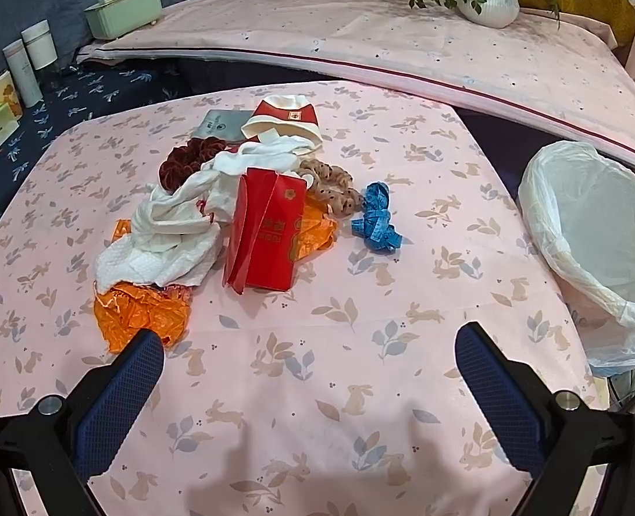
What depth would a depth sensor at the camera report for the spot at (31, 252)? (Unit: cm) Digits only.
32.6
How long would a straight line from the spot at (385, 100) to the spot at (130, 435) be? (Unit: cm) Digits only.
49.6
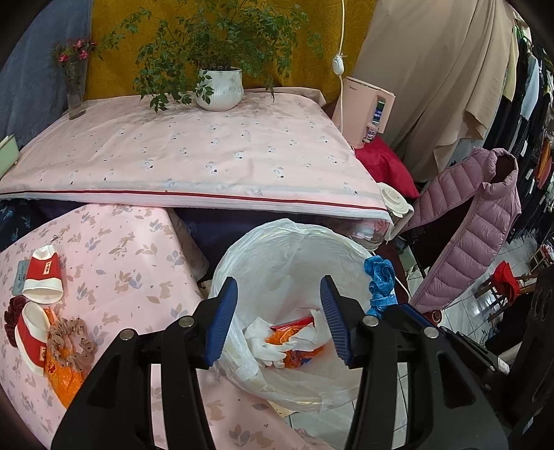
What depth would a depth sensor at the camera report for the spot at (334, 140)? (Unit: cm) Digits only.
55.4
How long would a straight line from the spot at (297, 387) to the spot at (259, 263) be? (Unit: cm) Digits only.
19.3
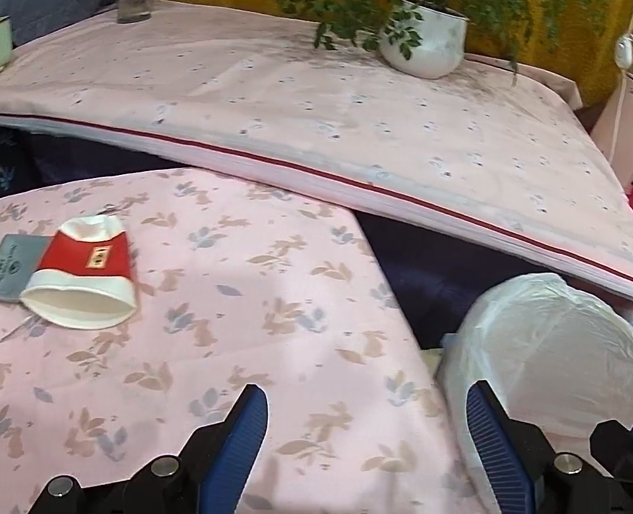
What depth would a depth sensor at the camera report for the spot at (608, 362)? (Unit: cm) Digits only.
31.0
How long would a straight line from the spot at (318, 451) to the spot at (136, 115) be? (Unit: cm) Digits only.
39.2
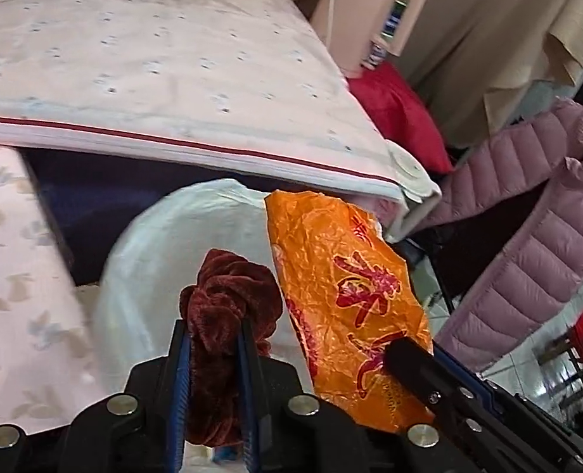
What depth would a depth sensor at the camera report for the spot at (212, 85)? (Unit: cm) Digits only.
41.3
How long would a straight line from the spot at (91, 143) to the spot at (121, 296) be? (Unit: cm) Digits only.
16.6
